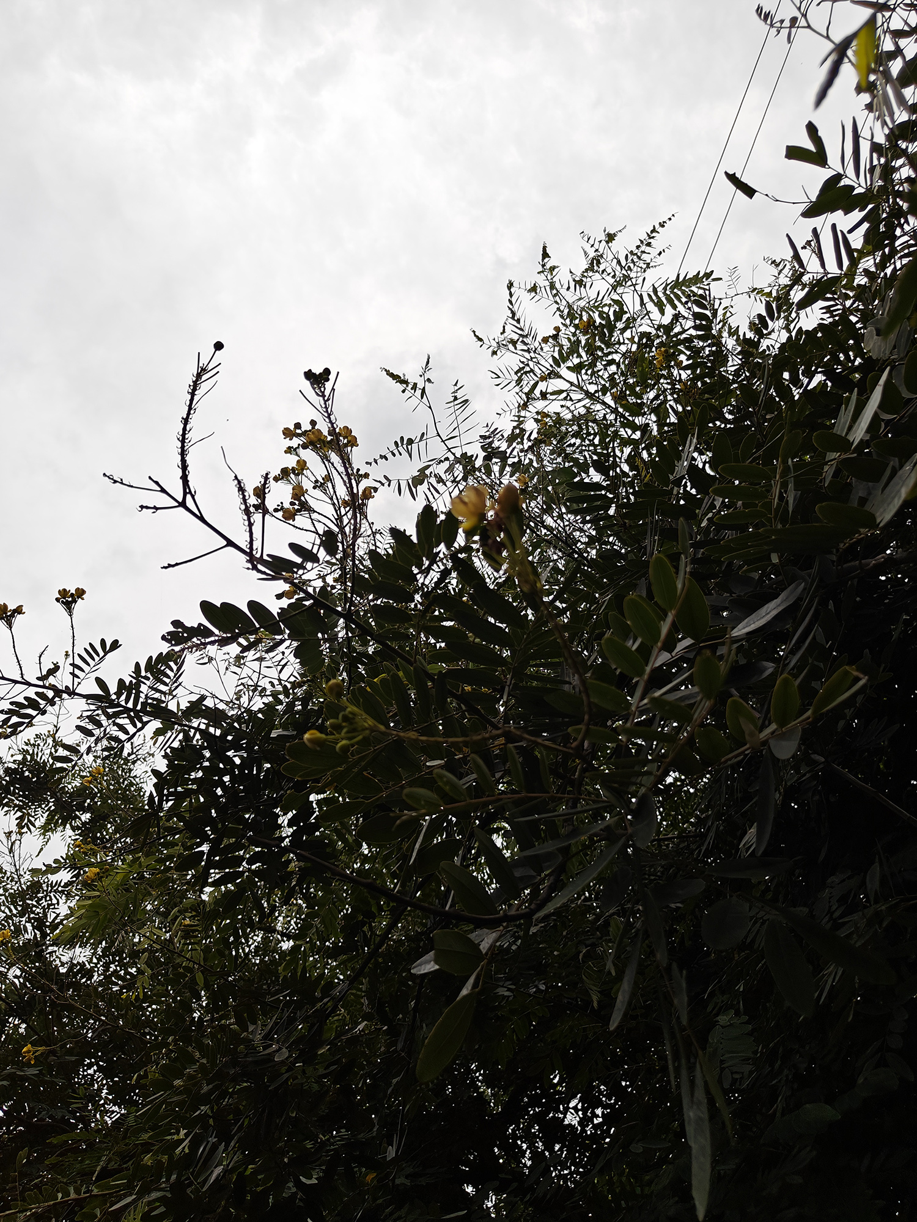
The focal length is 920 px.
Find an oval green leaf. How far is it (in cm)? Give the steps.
Location: (446, 1037)
Edges: (420, 1080), (475, 988)
Span in the image = √((475 - 420)² + (1080 - 988)²) = 107 px
Physical span ≈ 4.0 cm
Depth = focal length × physical span / span in the image = 920 × 4.0 / 107 = 34.4 cm
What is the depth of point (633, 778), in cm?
37.8
